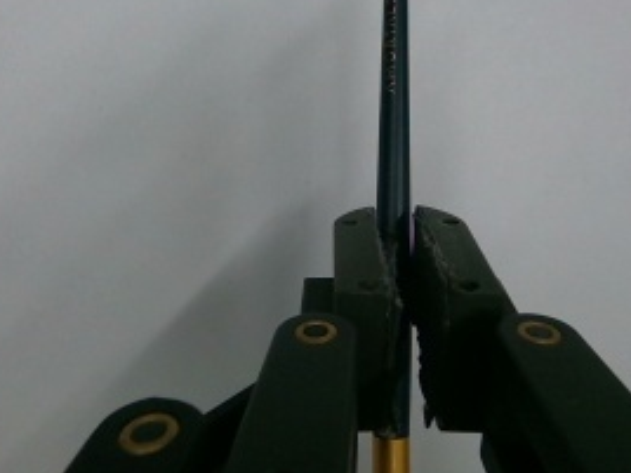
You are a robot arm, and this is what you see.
the spot at [107, 450] camera depth: 5.6 centimetres
distance from camera to the makeup brush at pixel [394, 78]: 9.2 centimetres
lens-to-spot at [3, 50] distance: 14.6 centimetres
